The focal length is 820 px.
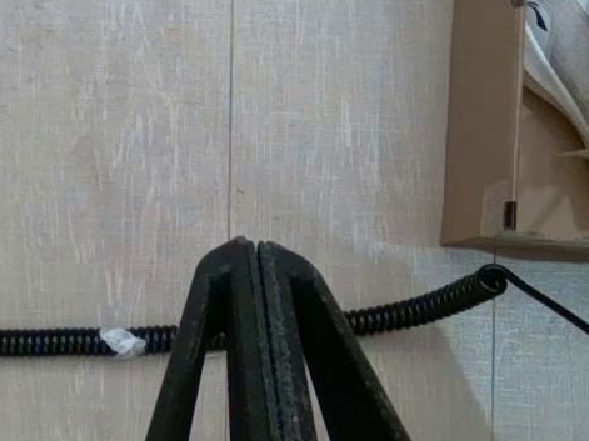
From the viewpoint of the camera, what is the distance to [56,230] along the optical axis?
610mm

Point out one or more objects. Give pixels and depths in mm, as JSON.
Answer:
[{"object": "box", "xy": [483, 93], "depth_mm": 614}]

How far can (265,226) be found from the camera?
636 mm

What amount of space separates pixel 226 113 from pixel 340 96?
9.0 centimetres

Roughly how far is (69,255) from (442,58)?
1.081 ft

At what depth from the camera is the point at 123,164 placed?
624 millimetres

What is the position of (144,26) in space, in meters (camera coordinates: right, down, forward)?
(-0.119, -0.149, 0.639)

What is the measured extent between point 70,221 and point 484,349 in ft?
1.104

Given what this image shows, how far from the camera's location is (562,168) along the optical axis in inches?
26.55

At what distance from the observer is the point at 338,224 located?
64.7 cm

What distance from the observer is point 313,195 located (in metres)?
0.646

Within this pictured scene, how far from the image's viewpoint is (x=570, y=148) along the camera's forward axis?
67.7cm

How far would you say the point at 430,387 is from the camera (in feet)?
2.109

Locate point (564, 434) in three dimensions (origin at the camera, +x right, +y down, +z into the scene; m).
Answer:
(0.208, 0.169, 0.655)
